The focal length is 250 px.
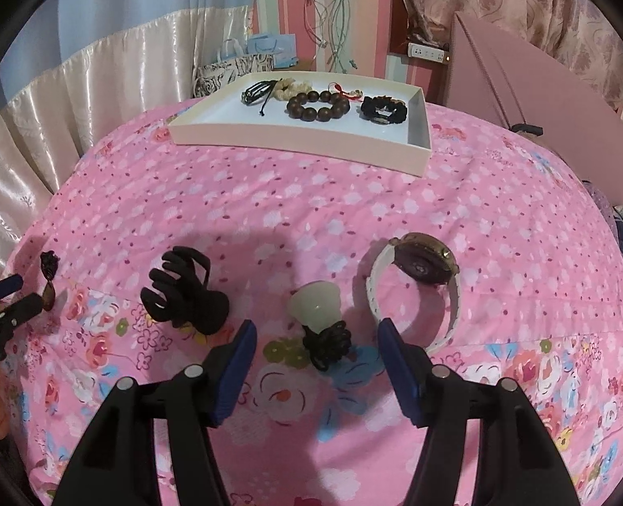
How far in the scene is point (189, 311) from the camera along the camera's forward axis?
12.5cm

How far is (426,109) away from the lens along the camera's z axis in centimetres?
26.0

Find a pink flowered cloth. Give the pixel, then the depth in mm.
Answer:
(315, 202), 208 mm

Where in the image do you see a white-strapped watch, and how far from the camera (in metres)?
[417,283], 0.160 metres

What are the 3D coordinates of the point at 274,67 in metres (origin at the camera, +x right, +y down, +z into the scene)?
(-0.126, -0.627, 0.667)

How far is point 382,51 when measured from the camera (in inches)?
28.38

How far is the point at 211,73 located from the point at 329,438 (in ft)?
2.687

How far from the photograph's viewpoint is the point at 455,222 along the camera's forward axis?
0.622ft

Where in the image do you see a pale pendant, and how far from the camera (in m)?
(317, 309), 0.138 m

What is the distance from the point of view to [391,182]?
0.223 meters

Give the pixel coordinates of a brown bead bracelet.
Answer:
(318, 106)

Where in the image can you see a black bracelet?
(384, 109)

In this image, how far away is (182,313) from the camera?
0.395 feet

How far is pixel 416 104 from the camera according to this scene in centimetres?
32.6

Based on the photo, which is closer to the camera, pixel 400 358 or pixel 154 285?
pixel 400 358

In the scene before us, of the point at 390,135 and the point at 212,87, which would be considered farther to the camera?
the point at 212,87

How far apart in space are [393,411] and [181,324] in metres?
0.141

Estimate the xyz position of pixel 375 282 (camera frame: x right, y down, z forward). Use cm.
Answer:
(3.9, 1.8, 14.6)

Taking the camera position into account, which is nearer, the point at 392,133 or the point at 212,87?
the point at 392,133

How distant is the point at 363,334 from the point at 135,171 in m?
0.322

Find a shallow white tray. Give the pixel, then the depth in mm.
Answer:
[299, 131], 232 mm

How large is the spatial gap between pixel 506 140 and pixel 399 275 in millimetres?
343

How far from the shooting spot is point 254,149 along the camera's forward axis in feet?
0.870
